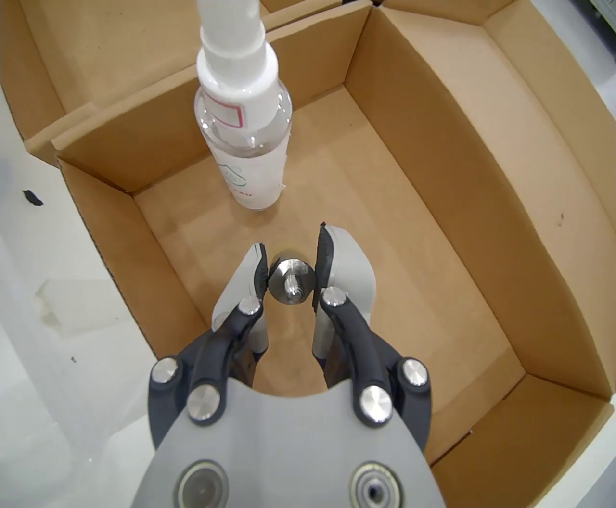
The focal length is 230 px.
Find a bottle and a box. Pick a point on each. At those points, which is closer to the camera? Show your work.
Bottle: pixel (246, 120), depth ≈ 8.2 cm
Box: pixel (481, 168), depth ≈ 14.2 cm
Compare the depths: 8.2 < 14.2
Answer: bottle
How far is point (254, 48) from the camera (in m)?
0.064
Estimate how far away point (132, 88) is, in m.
0.120
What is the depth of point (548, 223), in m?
0.141
